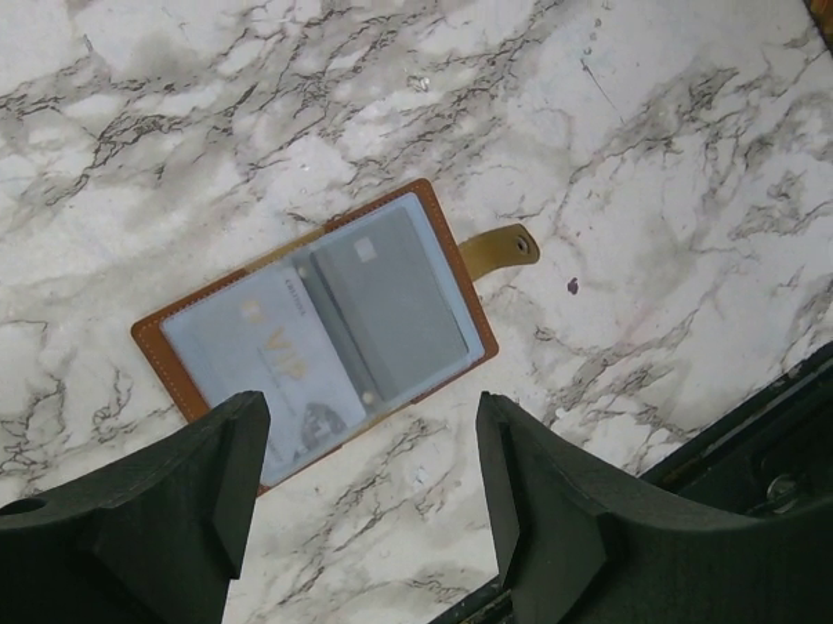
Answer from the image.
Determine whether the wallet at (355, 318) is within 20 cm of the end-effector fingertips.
Yes
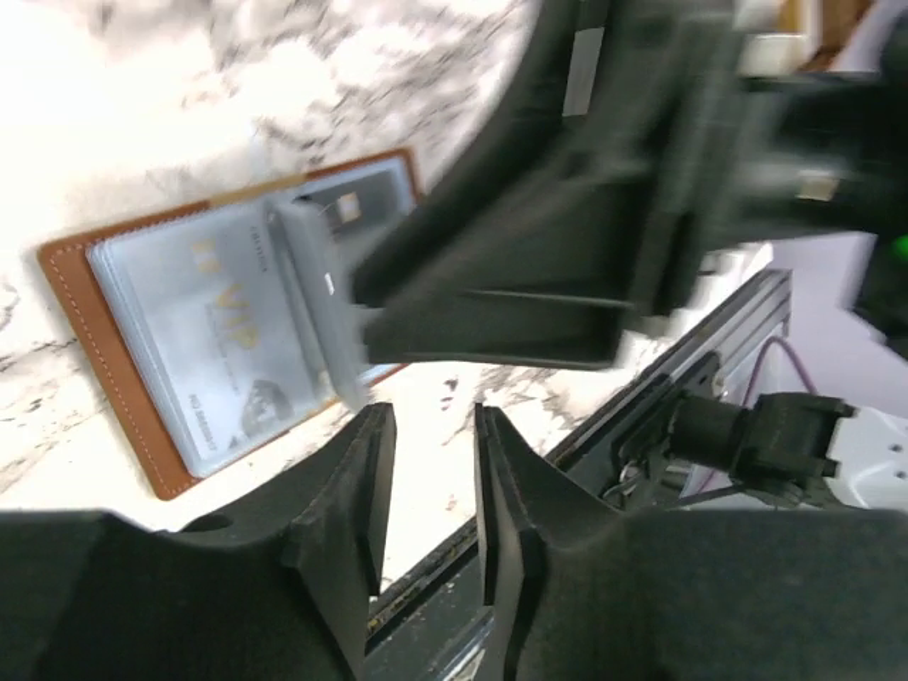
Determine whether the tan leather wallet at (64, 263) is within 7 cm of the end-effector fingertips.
No
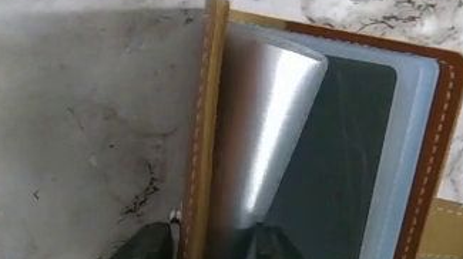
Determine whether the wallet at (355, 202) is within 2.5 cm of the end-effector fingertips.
No
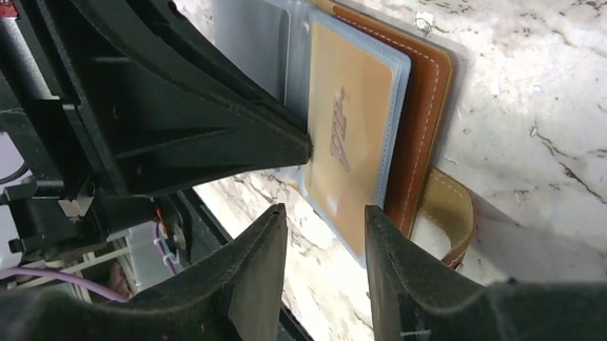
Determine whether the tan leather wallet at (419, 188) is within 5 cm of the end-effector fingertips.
Yes
